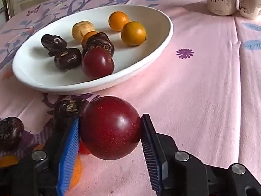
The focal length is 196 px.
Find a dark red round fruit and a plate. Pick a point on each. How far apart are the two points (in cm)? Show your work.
Dark red round fruit: at (110, 131), depth ~ 10.7 cm
Plate: at (141, 63), depth ~ 20.6 cm
Difference across the image ~ 5.3 cm
Depth difference = 20.6 - 10.7 = 9.9 cm
Total distance = sqrt(difference across the image**2 + depth difference**2) = sqrt(5.3**2 + 9.9**2) = 11.2 cm
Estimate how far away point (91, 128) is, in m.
0.109
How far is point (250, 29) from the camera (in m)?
0.268
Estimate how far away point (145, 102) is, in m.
0.211
